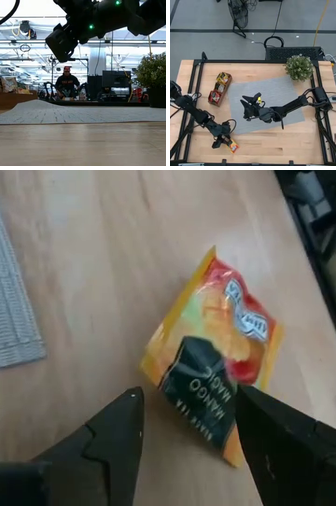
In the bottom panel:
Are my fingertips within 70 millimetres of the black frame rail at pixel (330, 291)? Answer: Nope.
